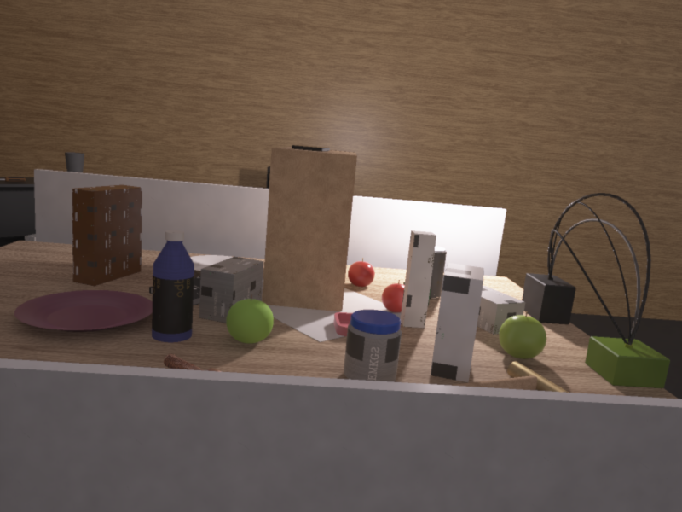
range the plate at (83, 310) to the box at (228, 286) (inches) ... 10.9
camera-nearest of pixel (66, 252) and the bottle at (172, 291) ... bottle at (172, 291)
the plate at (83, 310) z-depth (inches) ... 39.8
